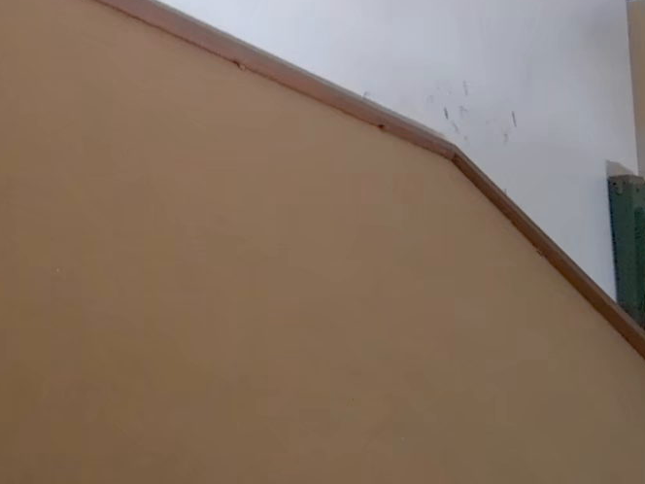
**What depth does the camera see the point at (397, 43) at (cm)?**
54.8

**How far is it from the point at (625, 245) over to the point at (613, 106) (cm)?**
13.7

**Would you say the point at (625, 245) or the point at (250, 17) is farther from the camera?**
point at (625, 245)

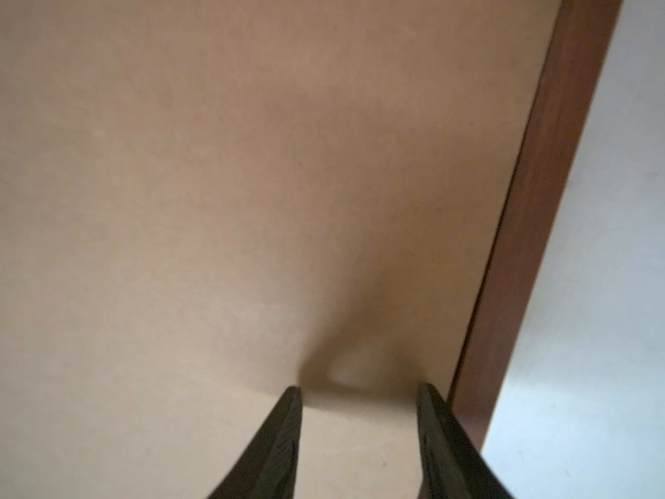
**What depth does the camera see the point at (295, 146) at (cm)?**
8.4

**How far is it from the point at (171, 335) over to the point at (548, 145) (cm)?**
14.0

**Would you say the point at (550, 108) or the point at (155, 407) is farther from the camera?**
point at (155, 407)

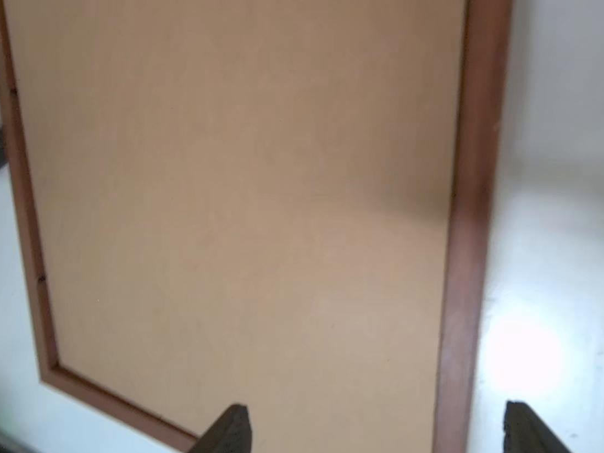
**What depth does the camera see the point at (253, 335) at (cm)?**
22.3

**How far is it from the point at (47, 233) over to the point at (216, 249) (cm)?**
16.7

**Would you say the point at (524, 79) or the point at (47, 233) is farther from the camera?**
point at (47, 233)

